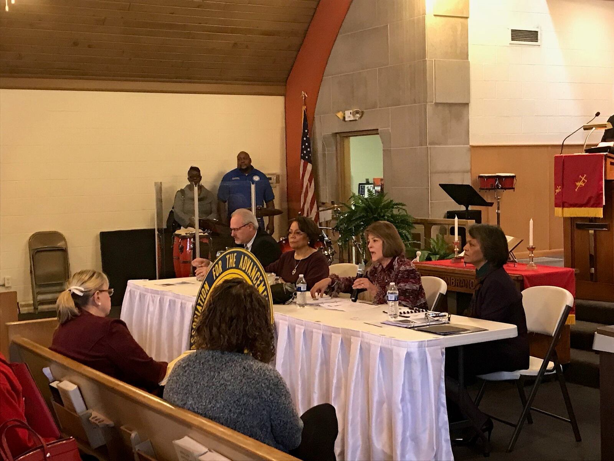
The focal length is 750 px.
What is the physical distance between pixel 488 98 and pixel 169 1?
3.79 meters

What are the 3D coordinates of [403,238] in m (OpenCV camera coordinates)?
(0.94, 0.08, 7.27)

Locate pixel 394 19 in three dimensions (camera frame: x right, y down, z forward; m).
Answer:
(0.99, -2.38, 8.41)

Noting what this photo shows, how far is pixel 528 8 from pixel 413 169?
97.7 inches

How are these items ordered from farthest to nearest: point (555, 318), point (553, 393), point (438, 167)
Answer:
point (438, 167)
point (553, 393)
point (555, 318)

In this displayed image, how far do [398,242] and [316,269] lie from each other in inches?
29.8

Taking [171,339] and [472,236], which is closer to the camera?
[472,236]

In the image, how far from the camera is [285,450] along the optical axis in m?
2.57

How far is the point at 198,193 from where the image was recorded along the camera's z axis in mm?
9180

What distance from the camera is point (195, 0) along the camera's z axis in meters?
8.58

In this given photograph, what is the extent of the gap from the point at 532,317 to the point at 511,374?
18.2 inches

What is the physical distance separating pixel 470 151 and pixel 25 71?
5.17 meters

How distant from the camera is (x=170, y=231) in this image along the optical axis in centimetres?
893

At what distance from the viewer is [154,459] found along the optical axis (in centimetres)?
281

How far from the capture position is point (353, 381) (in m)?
3.49

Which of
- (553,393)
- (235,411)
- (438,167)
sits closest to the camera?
(235,411)

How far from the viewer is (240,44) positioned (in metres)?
9.45

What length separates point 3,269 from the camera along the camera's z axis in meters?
8.54

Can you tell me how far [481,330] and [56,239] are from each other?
21.3 feet

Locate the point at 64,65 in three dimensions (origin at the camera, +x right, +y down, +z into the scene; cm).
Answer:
(-284, -193, 877)

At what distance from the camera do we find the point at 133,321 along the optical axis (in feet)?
18.7

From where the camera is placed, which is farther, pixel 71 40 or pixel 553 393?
pixel 71 40

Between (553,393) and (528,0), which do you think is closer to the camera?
(553,393)
